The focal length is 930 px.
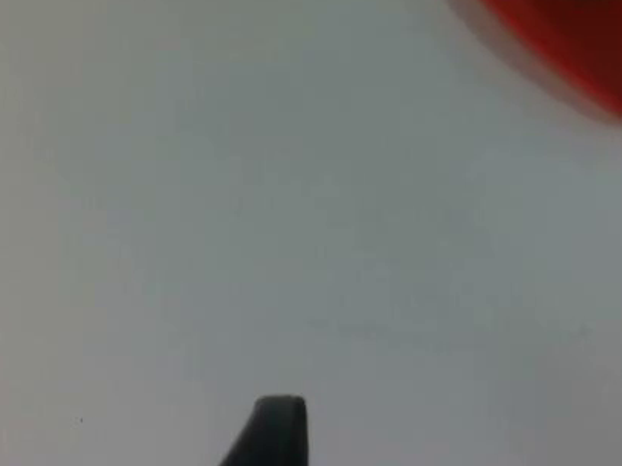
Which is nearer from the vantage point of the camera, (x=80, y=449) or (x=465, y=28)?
(x=80, y=449)

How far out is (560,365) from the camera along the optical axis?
442mm

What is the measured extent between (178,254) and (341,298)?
0.294 ft

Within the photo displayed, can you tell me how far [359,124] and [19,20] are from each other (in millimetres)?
242

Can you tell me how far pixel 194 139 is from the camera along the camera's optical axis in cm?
54.2

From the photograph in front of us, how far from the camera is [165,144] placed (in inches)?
21.28

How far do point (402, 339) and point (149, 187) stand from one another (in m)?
0.169

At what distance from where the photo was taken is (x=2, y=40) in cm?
60.3

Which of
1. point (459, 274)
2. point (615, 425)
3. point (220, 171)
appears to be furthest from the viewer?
point (220, 171)

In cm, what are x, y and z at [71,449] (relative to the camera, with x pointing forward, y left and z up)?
(42.4, 10.6, -9.6)

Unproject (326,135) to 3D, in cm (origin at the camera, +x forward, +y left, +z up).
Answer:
(54.2, -0.9, 5.7)

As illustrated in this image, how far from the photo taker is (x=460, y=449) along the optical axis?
417mm

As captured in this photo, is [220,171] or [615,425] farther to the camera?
[220,171]

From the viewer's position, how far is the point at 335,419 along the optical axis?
0.428 m

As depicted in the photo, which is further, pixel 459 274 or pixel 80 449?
pixel 459 274

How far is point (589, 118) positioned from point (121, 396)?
1.003 feet

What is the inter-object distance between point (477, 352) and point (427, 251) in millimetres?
64

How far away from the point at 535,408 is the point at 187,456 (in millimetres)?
158

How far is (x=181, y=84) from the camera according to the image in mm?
572

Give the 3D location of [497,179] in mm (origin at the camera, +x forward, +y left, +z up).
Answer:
(516, -103, 30)

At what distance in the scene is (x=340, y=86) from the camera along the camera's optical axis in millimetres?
568

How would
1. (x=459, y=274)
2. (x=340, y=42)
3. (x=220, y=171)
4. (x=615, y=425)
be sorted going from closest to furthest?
(x=615, y=425) < (x=459, y=274) < (x=220, y=171) < (x=340, y=42)

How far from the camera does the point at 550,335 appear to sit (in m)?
0.452
